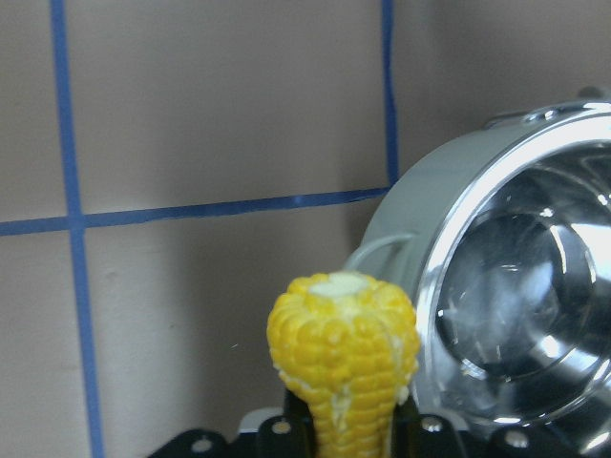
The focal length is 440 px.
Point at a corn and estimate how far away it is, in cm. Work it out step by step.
Location: (342, 336)
Edge pixels: (274, 364), (416, 364)
Span in the image = 416 - 274 = 142 px
Actual span ≈ 4.1 cm
Depth = focal length * actual span / span in the image = 440 * 4.1 / 142 = 12.7 cm
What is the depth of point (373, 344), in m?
0.118
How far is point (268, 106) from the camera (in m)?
0.341
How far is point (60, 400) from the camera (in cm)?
33.5
